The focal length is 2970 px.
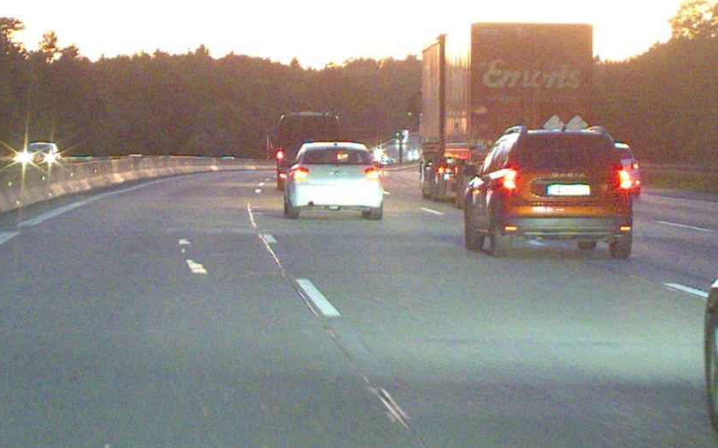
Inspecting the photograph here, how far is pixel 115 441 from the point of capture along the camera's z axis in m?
13.7

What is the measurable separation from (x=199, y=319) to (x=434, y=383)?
5.56 metres

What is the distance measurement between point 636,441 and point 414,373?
390 cm

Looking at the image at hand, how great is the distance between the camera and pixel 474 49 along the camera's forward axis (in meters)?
69.4

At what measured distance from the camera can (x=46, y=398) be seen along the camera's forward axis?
15766 mm

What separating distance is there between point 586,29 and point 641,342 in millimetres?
40726

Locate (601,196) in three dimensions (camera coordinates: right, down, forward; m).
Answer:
(2.88, -0.33, 35.62)

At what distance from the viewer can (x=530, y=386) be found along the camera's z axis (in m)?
16.9

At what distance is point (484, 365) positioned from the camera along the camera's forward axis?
1850 cm

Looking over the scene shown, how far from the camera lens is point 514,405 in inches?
620

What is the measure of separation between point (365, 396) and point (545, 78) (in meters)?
44.9

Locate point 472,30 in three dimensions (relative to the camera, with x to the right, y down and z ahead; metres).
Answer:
(2.64, -4.49, 69.44)

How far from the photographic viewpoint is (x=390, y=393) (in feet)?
53.6

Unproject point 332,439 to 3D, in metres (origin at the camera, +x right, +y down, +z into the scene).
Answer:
(-0.12, 1.01, 13.94)

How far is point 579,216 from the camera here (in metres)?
35.7

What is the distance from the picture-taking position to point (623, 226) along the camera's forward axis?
118 ft
